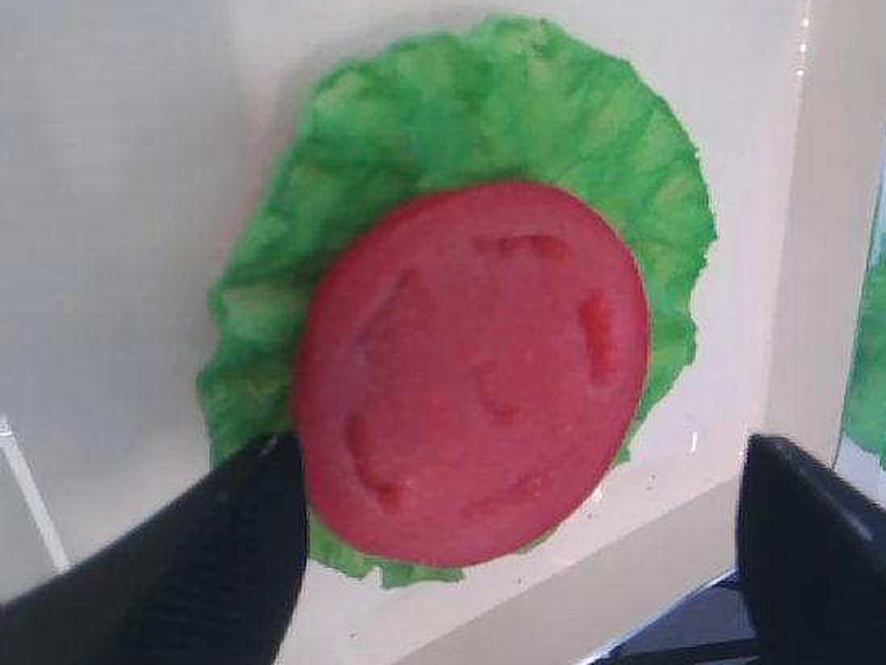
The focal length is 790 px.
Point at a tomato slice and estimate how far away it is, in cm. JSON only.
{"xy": [473, 368], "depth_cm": 15.4}
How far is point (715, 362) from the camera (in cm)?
25.2
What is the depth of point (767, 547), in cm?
10.9
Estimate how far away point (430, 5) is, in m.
0.16
